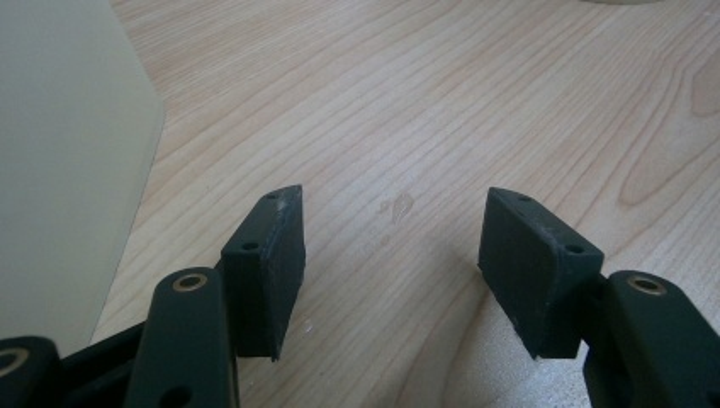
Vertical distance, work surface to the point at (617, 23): 0.0cm
